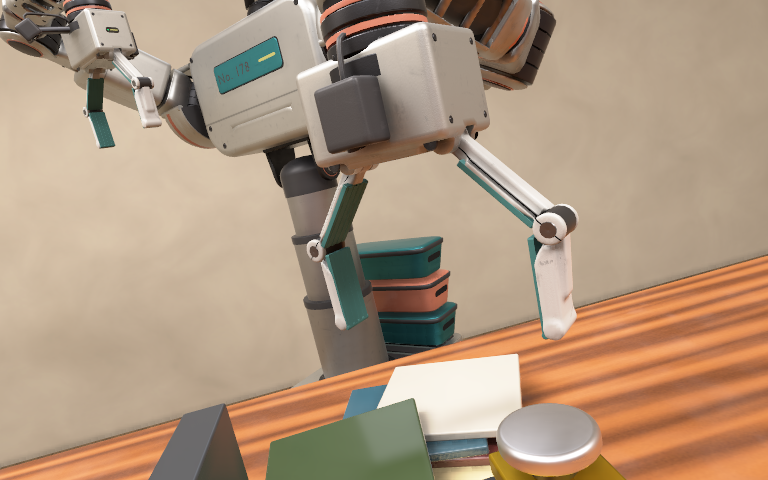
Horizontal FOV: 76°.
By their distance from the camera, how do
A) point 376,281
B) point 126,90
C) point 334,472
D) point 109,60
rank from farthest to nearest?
point 376,281
point 126,90
point 109,60
point 334,472

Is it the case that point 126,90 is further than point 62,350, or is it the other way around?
point 62,350

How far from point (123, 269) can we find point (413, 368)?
2.28 meters

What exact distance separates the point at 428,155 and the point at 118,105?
149.4 cm

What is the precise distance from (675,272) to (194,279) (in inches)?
103.62

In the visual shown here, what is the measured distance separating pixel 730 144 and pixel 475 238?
154.9 cm

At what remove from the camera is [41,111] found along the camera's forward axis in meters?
2.25

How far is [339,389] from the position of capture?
58.0cm

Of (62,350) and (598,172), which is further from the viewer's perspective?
(598,172)

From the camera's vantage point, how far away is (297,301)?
2.53 metres

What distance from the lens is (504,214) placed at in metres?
2.62

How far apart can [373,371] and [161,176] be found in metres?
2.10

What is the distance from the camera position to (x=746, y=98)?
2.73 metres

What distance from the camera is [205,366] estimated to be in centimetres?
251.0

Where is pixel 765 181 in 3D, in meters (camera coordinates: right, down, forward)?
(2.181, -0.335, 2.816)

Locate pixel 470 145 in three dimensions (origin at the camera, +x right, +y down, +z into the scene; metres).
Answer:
(0.048, -0.052, 0.274)

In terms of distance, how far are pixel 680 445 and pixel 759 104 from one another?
10.394ft

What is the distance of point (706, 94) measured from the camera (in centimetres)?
269.4

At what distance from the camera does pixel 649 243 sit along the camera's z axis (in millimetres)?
2766

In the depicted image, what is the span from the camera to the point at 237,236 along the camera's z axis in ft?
8.02

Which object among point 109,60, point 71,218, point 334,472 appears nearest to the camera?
point 334,472

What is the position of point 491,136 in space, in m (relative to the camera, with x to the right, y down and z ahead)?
(0.558, -0.538, 2.558)

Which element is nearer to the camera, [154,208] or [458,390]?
[458,390]
